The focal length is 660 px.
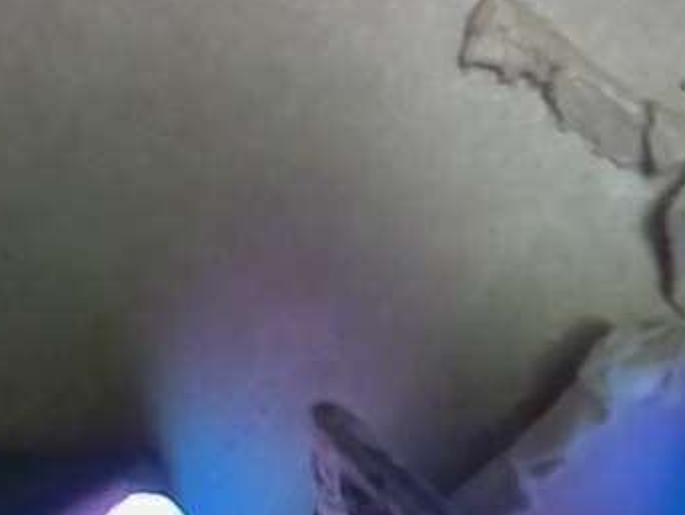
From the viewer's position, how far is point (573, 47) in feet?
0.193

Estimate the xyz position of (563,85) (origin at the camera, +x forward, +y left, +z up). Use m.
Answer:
(0.059, -0.020, 0.016)

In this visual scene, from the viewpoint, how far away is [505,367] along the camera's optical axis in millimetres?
64

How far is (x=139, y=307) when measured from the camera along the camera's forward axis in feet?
0.199

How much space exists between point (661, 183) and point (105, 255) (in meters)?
0.052

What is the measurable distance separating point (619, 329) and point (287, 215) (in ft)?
0.112

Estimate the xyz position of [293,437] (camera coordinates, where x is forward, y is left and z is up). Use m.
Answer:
(0.065, 0.005, -0.017)

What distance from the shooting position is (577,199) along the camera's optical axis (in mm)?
62

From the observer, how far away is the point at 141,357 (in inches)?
2.43

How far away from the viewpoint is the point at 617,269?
0.062 m

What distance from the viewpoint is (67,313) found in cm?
6.0

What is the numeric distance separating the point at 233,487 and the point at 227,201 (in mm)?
28

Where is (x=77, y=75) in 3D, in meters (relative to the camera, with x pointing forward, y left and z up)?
(0.055, 0.022, 0.015)

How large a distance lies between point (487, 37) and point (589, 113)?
0.039ft

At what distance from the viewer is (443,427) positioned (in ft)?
0.215

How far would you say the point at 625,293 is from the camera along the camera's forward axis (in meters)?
0.062

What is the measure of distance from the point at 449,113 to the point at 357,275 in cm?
1.7
